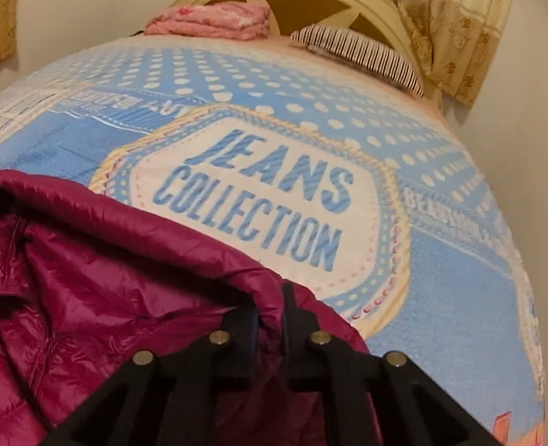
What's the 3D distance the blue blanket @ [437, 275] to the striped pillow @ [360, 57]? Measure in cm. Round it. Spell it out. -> one hundred two centimetres
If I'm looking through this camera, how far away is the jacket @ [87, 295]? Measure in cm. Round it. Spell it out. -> twelve centimetres
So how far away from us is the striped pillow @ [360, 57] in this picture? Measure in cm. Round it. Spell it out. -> eighty-five centimetres
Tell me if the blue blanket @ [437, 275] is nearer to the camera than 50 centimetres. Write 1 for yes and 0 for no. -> 1
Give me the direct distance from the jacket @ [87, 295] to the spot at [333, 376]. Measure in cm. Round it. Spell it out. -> fifteen centimetres
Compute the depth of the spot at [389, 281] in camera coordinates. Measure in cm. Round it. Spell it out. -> twenty centimetres
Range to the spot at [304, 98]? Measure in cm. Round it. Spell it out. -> forty-three centimetres
